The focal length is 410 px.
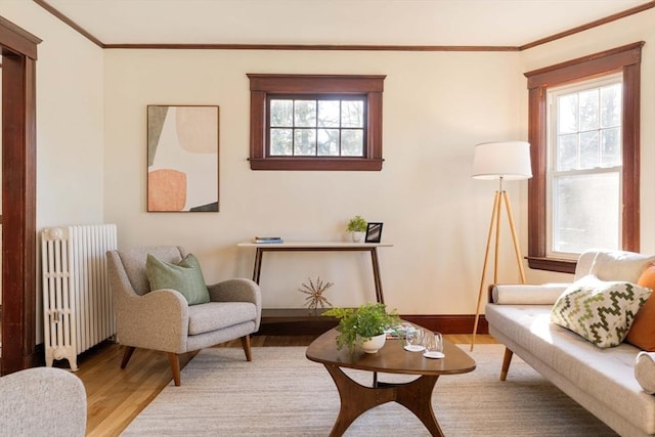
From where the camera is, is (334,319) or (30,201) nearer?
(30,201)

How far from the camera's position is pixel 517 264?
12.2 ft

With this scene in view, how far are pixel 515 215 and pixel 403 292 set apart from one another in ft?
4.05

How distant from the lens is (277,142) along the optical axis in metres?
3.74

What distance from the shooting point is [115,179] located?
144 inches

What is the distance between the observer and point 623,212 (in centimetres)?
305

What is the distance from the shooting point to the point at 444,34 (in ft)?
11.3

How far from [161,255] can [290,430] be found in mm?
1747

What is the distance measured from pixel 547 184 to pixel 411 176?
116cm

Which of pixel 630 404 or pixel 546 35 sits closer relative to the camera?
pixel 630 404

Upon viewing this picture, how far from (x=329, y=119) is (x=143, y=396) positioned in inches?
103

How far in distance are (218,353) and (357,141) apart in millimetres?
2169

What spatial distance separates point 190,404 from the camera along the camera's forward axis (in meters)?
2.30

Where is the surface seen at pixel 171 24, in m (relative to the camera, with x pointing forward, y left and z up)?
(3.25, 1.24, 1.55)

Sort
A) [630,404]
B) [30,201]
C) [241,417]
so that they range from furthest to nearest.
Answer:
[30,201], [241,417], [630,404]

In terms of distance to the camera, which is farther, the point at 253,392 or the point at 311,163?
the point at 311,163

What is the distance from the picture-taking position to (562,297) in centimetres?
222

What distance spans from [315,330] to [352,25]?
8.28 ft

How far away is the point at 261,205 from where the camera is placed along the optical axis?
12.1 feet

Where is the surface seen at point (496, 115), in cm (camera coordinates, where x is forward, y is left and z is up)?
(371, -154, 94)

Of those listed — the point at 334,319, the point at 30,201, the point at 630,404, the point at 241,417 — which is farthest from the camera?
the point at 334,319

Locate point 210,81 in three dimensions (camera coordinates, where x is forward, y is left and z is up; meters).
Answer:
(3.66, 1.05, 1.23)

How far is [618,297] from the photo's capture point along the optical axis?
194 cm
